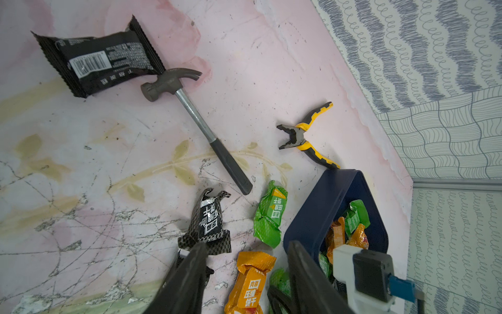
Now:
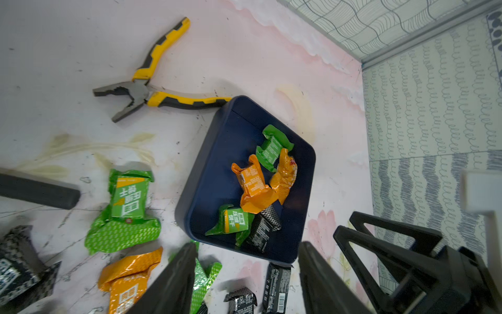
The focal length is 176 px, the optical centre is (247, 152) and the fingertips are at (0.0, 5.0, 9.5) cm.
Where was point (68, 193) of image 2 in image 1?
[249, 184]
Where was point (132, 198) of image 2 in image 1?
[278, 208]
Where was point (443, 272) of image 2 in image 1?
out of view
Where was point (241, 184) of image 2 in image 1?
[329, 237]
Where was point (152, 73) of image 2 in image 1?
[308, 128]
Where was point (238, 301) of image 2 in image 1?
out of view
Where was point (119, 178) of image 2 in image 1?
[275, 189]
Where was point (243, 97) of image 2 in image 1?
[359, 172]
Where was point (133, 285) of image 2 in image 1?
[258, 278]
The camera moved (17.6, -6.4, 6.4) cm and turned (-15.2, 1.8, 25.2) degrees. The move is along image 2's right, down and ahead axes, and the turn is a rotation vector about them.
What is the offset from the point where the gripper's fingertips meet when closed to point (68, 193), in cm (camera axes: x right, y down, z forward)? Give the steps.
In image 1: (249, 184)
Lens distortion: small
Corrected for the turn = (249, 184) rotated by (15.2, -1.8, -25.2) degrees = (247, 136)
Disparity in x = 247 - 68 = 179 px
Pixels from centre = 247 - 247 = 0 px
Depth = (focal length * move right - pixels from centre * move ahead) / disparity = (176 * 17.6 - 0 * 6.4) / 179 = (3097.6 - 0) / 179 = 3097.6 / 179 = 17.3 cm
Right of the camera ≈ -17.7 cm
Down from the camera ≈ 3.8 cm
From the fingertips = (right, down, depth) - fingertips = (-17.7, 3.8, 17.3) - (0.0, 5.0, 9.5) = (-17.7, -1.2, 7.8) cm
Would the fingertips close on that exact spot? no
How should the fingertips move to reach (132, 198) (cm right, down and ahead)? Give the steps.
In image 1: (278, 208)
Lens distortion: small
Corrected for the turn = (278, 208) rotated by (15.2, -1.8, -25.2) degrees = (282, 144)
Disparity in x = 282 - 132 = 150 px
Pixels from centre = 282 - 247 = 35 px
Depth = (focal length * move right - pixels from centre * move ahead) / disparity = (176 * 17.6 - 35 * 6.4) / 150 = (3097.6 - 224) / 150 = 2873.6 / 150 = 19.2 cm
Right of the camera ≈ -12.5 cm
Down from the camera ≈ 4.7 cm
From the fingertips = (right, down, depth) - fingertips = (-12.5, 4.7, 19.2) - (0.0, 5.0, 9.5) = (-12.5, -0.3, 9.7) cm
Would the fingertips close on that exact spot? no
